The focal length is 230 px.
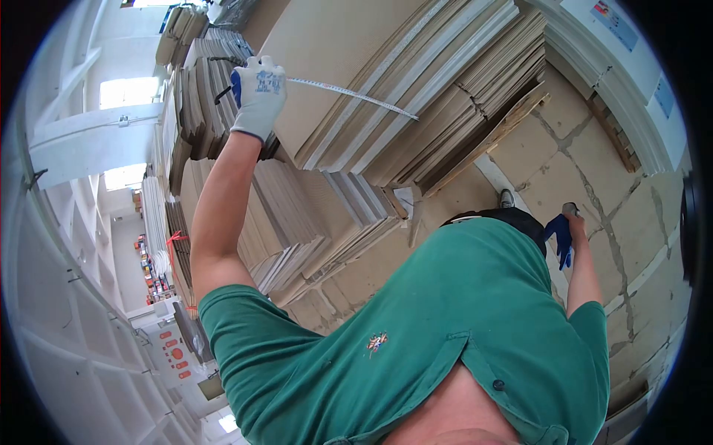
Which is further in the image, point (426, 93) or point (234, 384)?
point (426, 93)

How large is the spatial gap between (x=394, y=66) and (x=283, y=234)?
0.78 meters

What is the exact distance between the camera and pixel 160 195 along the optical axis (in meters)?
1.65

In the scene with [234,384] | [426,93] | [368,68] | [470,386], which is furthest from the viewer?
[426,93]

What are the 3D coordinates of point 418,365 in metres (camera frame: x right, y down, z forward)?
(0.063, 0.122, 0.171)

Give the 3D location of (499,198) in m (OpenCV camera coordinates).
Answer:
(0.805, -0.160, 1.019)

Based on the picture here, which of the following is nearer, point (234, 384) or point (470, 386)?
point (470, 386)

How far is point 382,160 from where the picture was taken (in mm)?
817

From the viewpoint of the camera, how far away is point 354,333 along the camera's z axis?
248 millimetres

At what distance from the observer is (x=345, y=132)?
643mm

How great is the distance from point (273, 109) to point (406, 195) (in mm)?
1152

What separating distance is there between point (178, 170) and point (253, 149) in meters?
1.23

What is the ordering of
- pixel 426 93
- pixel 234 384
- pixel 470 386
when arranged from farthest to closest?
pixel 426 93 → pixel 234 384 → pixel 470 386

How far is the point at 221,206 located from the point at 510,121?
47.32 inches

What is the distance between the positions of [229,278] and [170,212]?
96.6cm

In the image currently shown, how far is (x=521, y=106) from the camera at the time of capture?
2.407ft

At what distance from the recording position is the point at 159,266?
165.5cm

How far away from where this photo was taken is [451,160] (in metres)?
1.00

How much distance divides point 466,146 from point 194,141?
150.3 cm

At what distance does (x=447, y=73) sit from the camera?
0.55 metres

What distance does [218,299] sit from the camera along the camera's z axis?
0.23m

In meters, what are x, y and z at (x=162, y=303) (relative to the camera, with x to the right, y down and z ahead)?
(-5.487, 2.223, 4.872)
